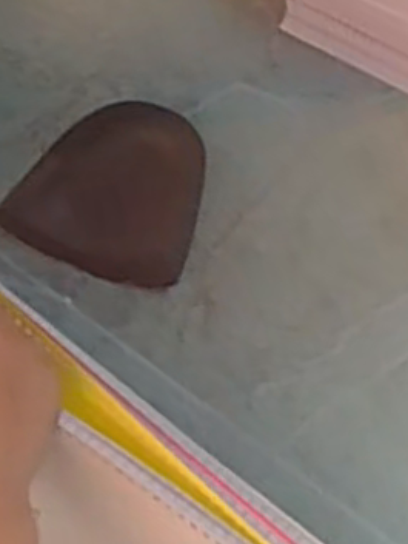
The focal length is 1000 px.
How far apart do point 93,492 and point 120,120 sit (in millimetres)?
217

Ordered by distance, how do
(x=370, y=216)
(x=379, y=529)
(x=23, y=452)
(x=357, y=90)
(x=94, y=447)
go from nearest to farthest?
(x=23, y=452) < (x=94, y=447) < (x=379, y=529) < (x=370, y=216) < (x=357, y=90)

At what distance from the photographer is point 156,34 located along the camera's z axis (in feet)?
2.088

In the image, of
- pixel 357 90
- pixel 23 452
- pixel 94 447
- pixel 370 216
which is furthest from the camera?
pixel 357 90

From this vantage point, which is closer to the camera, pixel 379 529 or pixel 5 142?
pixel 379 529

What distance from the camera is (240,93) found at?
2.046 ft

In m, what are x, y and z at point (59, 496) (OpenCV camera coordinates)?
(-0.068, 0.106, 0.470)

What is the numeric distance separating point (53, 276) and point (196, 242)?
81 millimetres

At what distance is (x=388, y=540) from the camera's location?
0.484 metres

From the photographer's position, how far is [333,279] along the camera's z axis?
21.52 inches

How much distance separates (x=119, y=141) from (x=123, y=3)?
14.4 centimetres

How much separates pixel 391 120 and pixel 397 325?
13.9 cm

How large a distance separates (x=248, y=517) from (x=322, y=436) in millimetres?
91

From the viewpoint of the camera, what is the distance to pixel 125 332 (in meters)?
0.531

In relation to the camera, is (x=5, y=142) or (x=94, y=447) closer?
(x=94, y=447)

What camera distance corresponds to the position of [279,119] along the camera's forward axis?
0.615 m

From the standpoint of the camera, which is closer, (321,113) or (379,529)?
(379,529)

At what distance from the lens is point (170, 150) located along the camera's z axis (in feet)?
1.797

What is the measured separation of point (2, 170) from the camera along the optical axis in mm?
590

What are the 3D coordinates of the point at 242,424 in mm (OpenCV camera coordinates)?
(19, 76, 503)

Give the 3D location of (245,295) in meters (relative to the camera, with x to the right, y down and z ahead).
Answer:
(0.022, 0.012, 0.542)

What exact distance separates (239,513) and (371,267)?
182 mm

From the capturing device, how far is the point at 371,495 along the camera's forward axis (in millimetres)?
494
